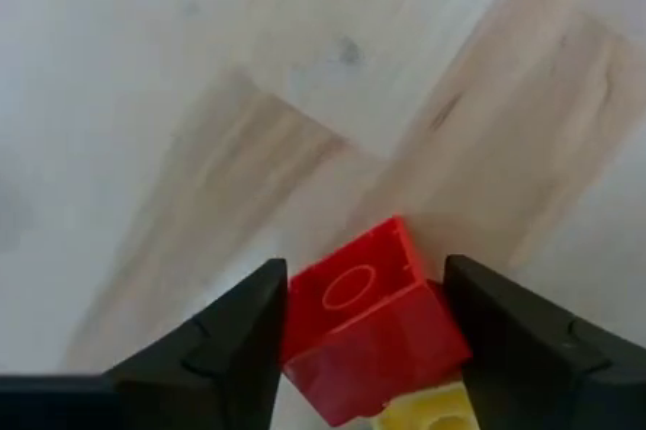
From the viewpoint of this photo, the yellow block near (427, 422) is 9.8 centimeters away.
Width-wise, the red plastic block near (375, 343) comes in at 3.2 centimeters.
